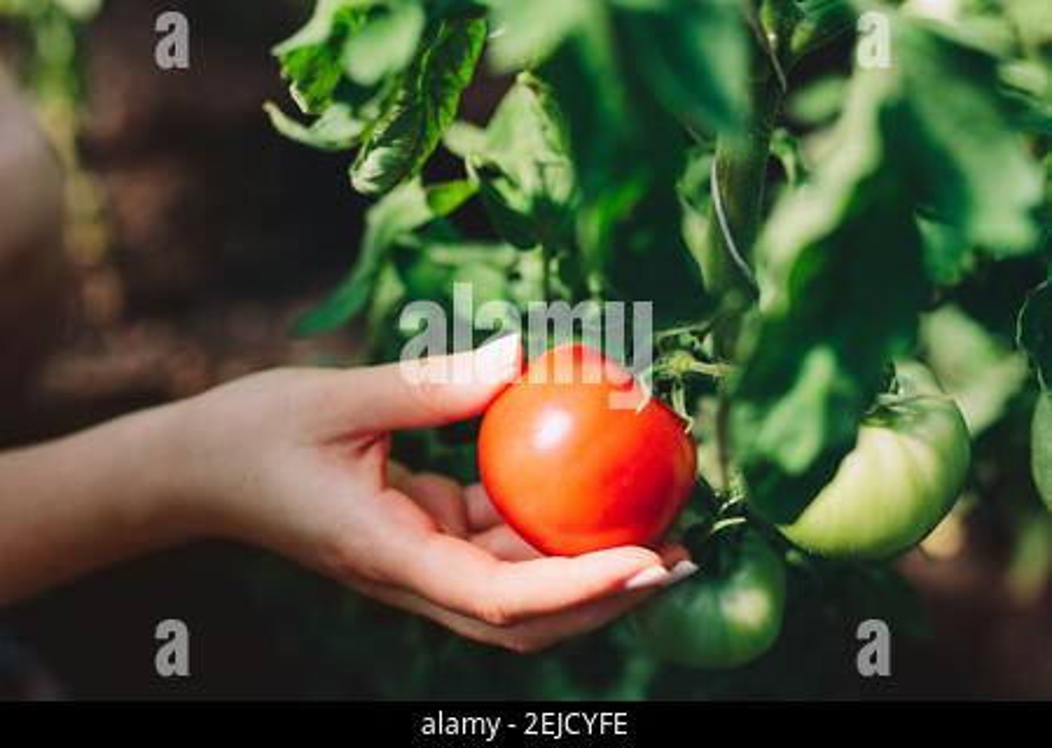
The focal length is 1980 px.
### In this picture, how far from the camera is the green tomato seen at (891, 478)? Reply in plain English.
The green tomato seen at (891, 478) appears at a camera distance of 64.6 centimetres.

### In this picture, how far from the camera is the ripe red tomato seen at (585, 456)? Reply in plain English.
The ripe red tomato seen at (585, 456) appears at a camera distance of 67.3 centimetres.

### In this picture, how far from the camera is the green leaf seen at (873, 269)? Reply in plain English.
The green leaf seen at (873, 269) appears at a camera distance of 55.1 centimetres.

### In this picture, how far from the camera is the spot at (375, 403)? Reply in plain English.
The spot at (375, 403) appears at a camera distance of 73.4 centimetres.

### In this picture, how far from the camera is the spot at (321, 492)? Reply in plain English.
The spot at (321, 492) appears at a camera distance of 74.2 centimetres.

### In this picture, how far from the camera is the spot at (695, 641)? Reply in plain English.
The spot at (695, 641) appears at a camera distance of 70.6 centimetres.

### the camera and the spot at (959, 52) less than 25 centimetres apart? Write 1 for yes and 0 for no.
0

